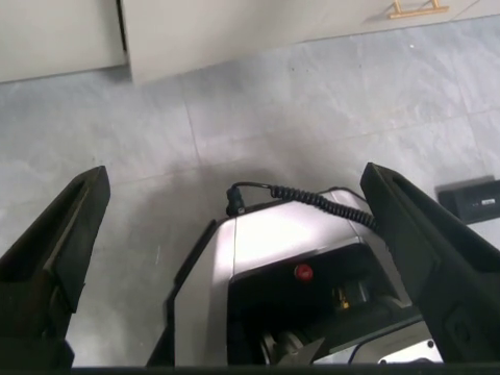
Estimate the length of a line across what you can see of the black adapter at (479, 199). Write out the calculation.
Physical size ≈ 9.5 cm
Edges: (477, 184), (484, 220)
Size in the image = √((484 − 477)² + (220 − 184)²) = 37 px
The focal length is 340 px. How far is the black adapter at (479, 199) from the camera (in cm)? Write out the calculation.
Depth = focal length × physical size ÷ size in the image = 340 × 9.5 ÷ 37 = 87.3 cm
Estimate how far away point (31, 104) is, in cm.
73.5
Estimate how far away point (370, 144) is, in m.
0.883
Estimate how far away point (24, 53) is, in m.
0.556
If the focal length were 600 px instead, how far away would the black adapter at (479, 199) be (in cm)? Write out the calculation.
Depth = focal length × physical size ÷ size in the image = 600 × 9.5 ÷ 37 = 154.1 cm
